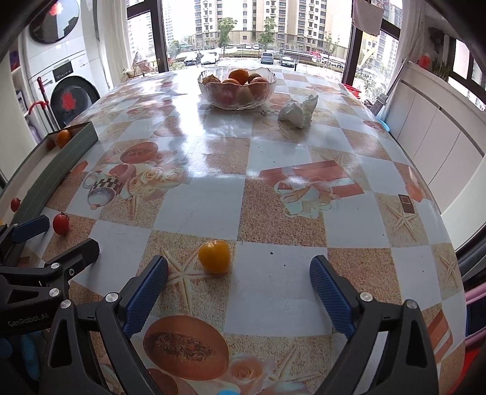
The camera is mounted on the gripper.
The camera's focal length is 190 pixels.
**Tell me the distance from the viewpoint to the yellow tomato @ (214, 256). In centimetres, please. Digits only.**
10.3

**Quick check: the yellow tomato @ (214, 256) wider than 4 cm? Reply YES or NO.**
NO

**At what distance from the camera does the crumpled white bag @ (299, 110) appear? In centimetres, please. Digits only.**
19.2

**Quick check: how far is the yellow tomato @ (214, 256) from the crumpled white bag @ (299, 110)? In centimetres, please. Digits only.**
18.9

